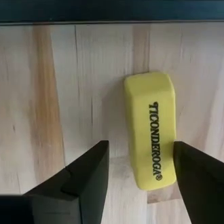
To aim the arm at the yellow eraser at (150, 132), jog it 0 centimeters to the right and 1 centimeter up.
